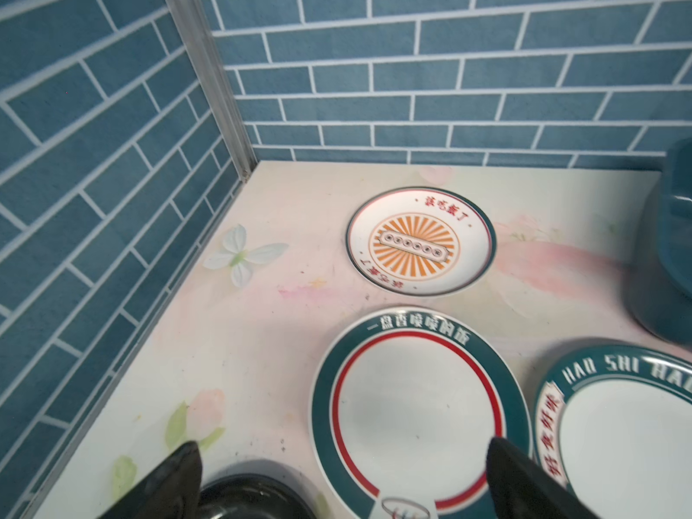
camera to pixel (x=451, y=138) distance pls
Answer in a sentence. I'd say 48.7 cm.
So how far away from us is the red-ringed plate located at (x=414, y=413) in this picture? Answer in a sentence. That's 25.5 cm.
Estimate the distance between the camera and pixel (x=656, y=340). Tell me briefly. 27.6 cm or so.
How far does the camera sit from pixel (x=294, y=150)? Tell me briefly. Approximately 57.0 cm.
Which lies at a shorter distance from the camera: pixel (x=357, y=345) or pixel (x=260, y=467)? Tell me briefly. Pixel (x=260, y=467), it seems.
Calculate the distance from pixel (x=451, y=138) to the red-ringed plate located at (x=414, y=413). Answer in a sentence. It comes to 40.2 cm.
Estimate how far pixel (x=0, y=98) lies from pixel (x=260, y=467) in the physical scene. Tell me briefly. Around 37.9 cm.
Can you tell how far pixel (x=596, y=274) is from the camera? Answer in a sentence. That's 32.7 cm.
